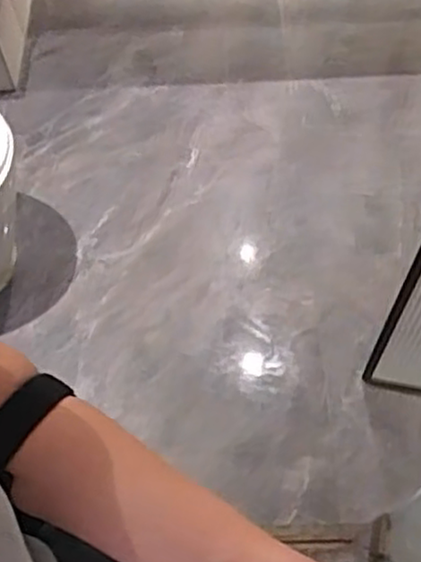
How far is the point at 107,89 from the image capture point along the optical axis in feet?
6.546

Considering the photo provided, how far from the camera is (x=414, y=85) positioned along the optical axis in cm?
189.4

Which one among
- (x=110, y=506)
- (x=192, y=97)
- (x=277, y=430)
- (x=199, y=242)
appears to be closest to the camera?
(x=110, y=506)

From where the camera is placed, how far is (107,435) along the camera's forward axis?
1.369 ft

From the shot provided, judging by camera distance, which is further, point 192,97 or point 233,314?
point 192,97

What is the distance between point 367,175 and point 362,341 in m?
0.458

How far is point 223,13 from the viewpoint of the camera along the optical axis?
2.090 meters

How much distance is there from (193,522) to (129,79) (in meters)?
1.791

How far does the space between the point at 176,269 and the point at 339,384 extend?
18.03 inches

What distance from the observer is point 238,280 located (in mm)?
1656

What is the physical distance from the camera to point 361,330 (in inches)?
60.54

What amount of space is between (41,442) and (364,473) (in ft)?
3.715

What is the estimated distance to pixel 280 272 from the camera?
1.743m

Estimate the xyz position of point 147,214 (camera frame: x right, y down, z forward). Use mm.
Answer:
(-159, -169, 1787)

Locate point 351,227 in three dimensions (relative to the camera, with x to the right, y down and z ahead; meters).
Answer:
(0.348, -0.135, 1.768)

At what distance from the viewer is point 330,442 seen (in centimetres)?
147.0

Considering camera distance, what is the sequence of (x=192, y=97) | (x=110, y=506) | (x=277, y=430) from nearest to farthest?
(x=110, y=506) → (x=277, y=430) → (x=192, y=97)

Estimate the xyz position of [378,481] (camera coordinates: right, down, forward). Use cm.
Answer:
(32.5, 38.6, 142.1)

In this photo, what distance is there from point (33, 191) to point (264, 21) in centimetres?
83.5

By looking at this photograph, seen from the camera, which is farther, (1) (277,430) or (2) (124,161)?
(2) (124,161)

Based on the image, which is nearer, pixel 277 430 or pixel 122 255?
pixel 277 430

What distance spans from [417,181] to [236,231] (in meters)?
0.460

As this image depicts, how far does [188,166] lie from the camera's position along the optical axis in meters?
1.834
